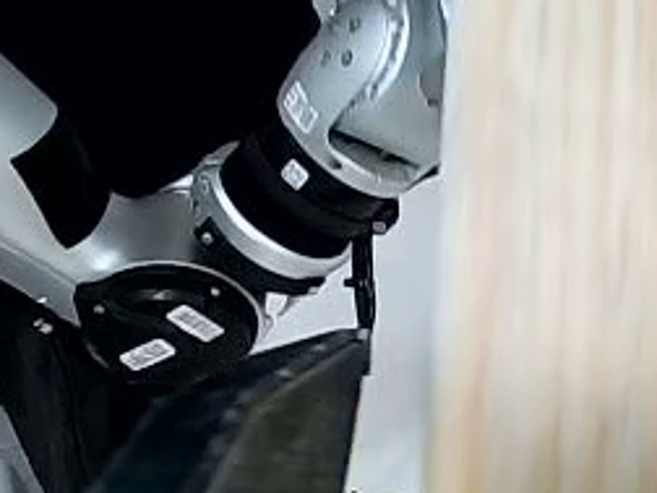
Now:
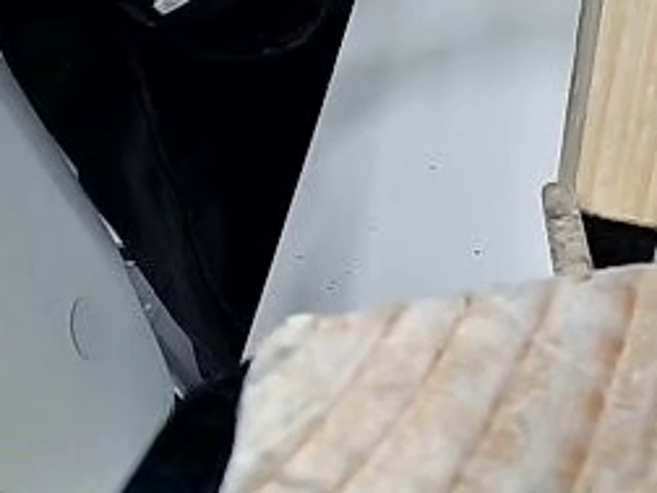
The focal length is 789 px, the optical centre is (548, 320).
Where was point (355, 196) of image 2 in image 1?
hidden
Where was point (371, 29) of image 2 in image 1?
hidden
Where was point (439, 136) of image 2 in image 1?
hidden
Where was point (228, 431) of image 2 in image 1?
on the gripper
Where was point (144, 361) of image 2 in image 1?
out of view
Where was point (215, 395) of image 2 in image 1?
on the gripper
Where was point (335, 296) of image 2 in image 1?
out of view
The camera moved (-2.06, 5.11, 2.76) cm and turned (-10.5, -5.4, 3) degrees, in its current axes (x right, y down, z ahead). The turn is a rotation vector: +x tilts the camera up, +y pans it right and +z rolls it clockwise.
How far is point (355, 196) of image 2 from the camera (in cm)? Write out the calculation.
Match in image 1: hidden, so can't triangulate
Depth ≈ 45.6 cm
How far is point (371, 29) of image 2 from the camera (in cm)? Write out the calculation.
Match in image 1: hidden, so can't triangulate
Depth ≈ 58.3 cm
